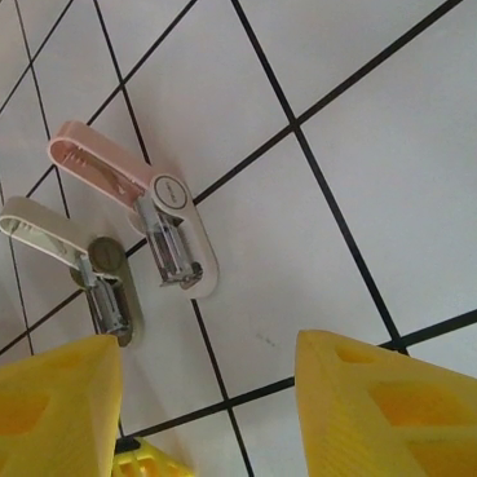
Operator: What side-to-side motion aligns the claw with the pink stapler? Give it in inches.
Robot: 0.9 left
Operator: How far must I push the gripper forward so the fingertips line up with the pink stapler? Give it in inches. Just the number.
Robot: 6.4
